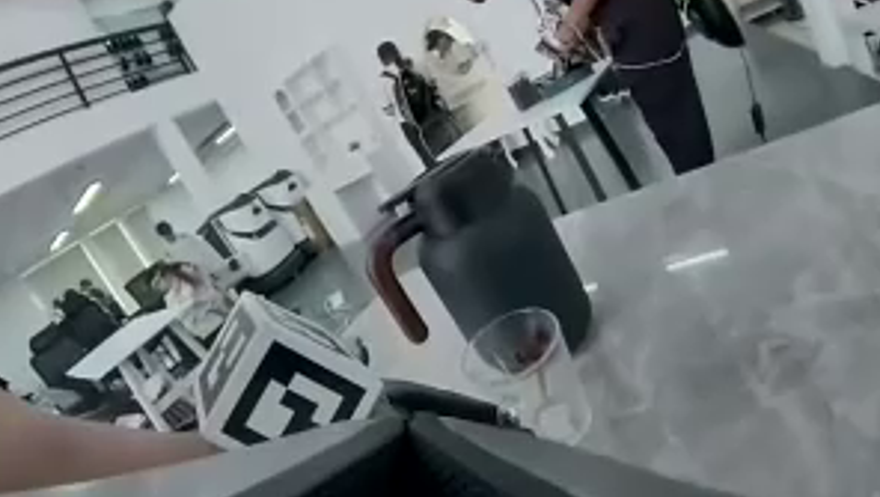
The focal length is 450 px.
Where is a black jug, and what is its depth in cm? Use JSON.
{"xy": [489, 242], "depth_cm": 38.3}
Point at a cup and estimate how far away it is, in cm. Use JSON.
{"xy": [521, 382], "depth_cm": 28.4}
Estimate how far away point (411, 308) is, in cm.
40.8
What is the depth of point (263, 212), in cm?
490.8
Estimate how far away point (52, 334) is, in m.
2.782
